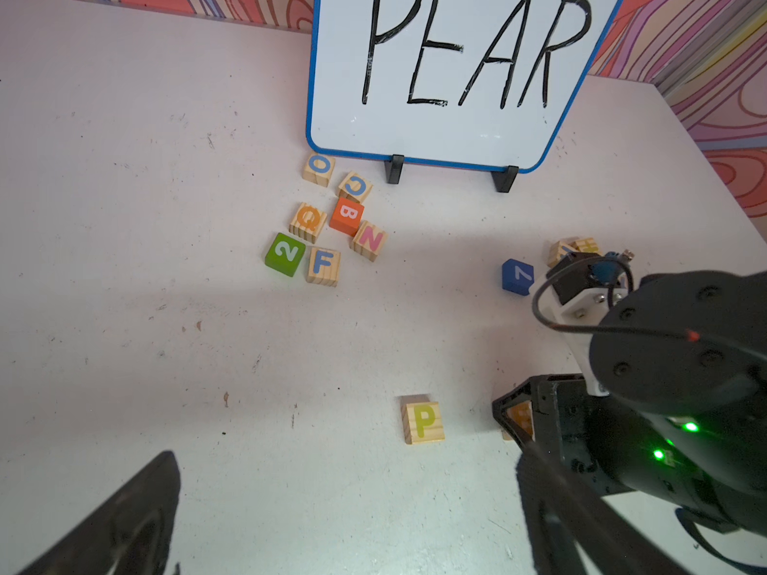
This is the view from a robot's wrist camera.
Euclidean distance to the block located at (x=287, y=249) from fingertips: 9.3 in.
lens-to-whiteboard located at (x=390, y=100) distance: 13.5 in.
in-plane offset from the gripper's centerline to the whiteboard: 2.3 in right, then 3.8 in up.
finger-to-plain blue cube located at (x=516, y=271) gap: 13.2 in.
